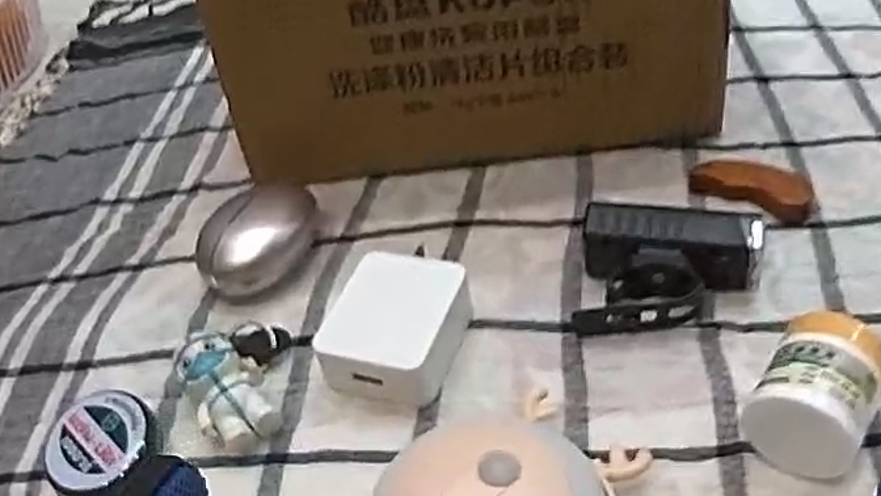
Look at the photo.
[request] If the arm reached for the image centre instead of the small white jar at pixel <817, 394>, which way would it be off from the small white jar at pixel <817, 394>, left or right?
[reply] left
[request] Name the side of the small white jar at pixel <817, 394> where the white charger at pixel <393, 328> isn't, left or right.
[reply] right
[request] Nudge the white charger at pixel <393, 328> a little leftward in the picture: are the astronaut figurine at pixel <230, 381> and the white charger at pixel <393, 328> then further apart or closer together?
[reply] closer together
